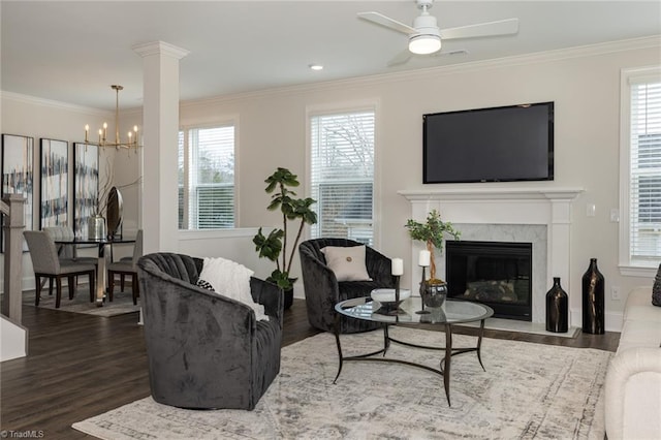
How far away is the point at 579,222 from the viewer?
5090 mm

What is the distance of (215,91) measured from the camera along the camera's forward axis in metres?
6.95

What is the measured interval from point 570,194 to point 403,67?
221 centimetres

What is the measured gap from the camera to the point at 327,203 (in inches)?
259

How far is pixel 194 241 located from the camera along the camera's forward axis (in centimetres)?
553

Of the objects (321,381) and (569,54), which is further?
(569,54)

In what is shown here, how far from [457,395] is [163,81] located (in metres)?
3.77

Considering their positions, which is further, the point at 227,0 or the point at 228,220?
the point at 228,220

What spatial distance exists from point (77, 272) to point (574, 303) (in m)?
5.50

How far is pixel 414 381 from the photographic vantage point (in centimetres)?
346

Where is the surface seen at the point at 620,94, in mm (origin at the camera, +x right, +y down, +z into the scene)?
(2715, -1176, 4902)

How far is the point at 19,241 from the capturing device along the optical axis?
4328mm

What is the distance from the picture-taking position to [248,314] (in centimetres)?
285

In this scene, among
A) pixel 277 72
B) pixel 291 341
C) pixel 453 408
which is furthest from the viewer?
pixel 277 72

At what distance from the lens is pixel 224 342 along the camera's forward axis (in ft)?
9.42

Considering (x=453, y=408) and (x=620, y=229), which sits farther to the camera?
(x=620, y=229)

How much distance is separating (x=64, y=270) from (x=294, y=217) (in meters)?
2.74

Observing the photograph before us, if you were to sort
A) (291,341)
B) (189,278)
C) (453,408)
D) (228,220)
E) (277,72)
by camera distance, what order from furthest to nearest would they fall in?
(228,220)
(277,72)
(291,341)
(189,278)
(453,408)

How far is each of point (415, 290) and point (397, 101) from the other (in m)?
2.16

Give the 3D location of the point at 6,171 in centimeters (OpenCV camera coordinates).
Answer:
(-426, -63, 688)

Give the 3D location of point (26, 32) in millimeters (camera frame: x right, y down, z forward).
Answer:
(-2693, -1660, 4633)

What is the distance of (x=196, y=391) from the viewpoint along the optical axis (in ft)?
9.50

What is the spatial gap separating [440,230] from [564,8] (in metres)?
1.97
